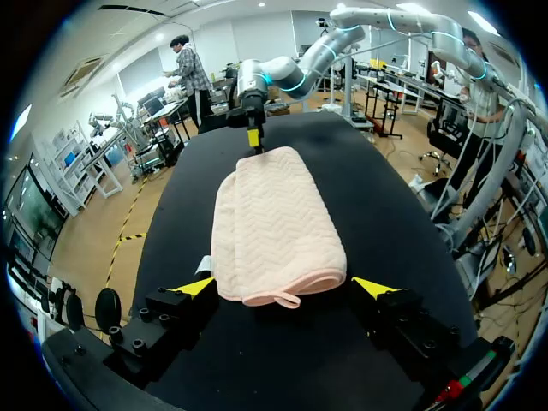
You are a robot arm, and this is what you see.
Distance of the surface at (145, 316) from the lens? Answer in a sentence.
The z-distance from the camera to the surface at (145, 316) is 2.2 inches.

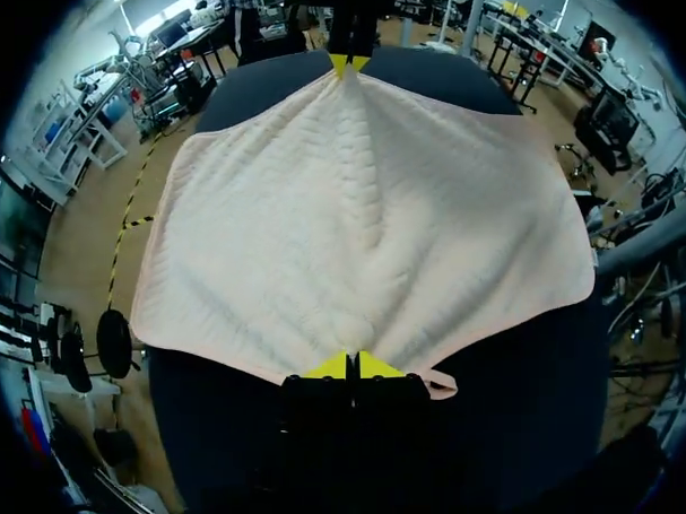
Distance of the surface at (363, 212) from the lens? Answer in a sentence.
The z-distance from the camera to the surface at (363, 212) is 8.0 inches.

